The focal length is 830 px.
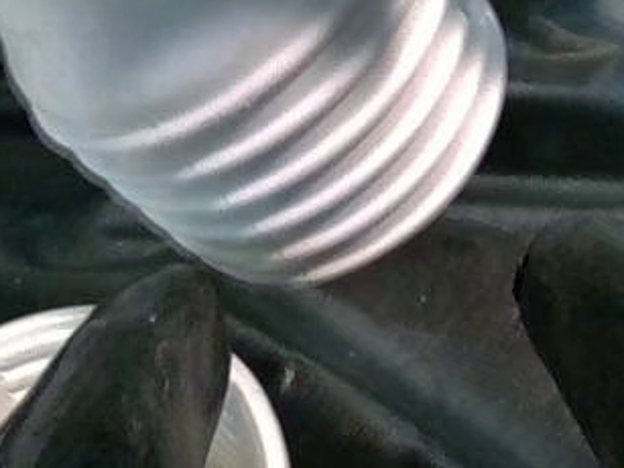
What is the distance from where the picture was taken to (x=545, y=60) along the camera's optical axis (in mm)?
183

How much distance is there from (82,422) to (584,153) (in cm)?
12.9

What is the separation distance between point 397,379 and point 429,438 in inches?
0.43

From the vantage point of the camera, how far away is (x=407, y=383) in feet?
0.459

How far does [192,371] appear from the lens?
8.6cm

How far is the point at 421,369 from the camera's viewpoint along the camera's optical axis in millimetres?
140

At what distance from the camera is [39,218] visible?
0.167 meters

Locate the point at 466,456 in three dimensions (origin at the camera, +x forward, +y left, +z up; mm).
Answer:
(135, -25, -36)

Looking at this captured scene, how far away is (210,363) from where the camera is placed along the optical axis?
0.309ft

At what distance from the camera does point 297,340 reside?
0.142 meters

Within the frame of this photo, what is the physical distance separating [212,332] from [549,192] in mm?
89

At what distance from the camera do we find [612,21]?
0.193m

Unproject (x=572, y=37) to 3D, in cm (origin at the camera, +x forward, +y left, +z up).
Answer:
(18.9, -6.1, 4.5)

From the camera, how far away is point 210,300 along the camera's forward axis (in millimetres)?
96

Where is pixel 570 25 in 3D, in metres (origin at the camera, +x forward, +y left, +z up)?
(0.192, -0.061, 0.049)
